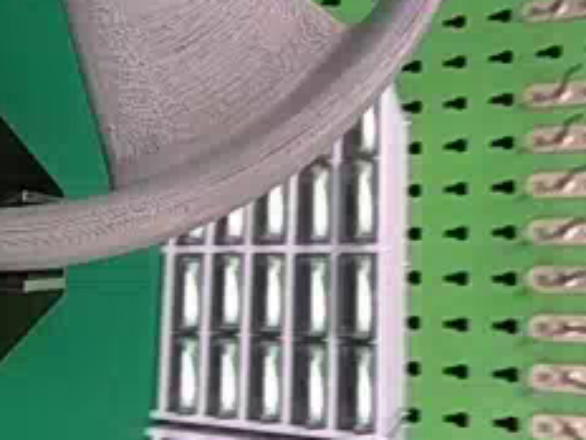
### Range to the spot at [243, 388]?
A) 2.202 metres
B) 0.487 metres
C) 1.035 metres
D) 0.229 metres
B

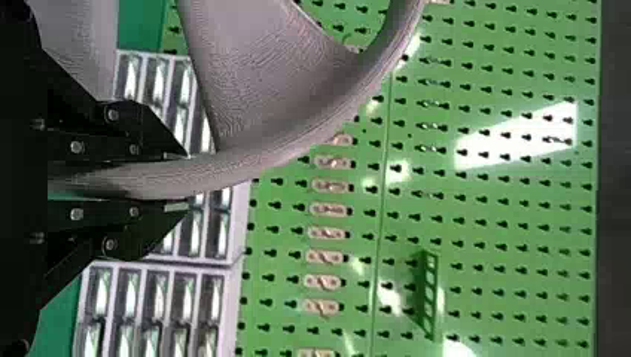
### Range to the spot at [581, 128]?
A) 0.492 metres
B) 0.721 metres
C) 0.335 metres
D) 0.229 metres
B

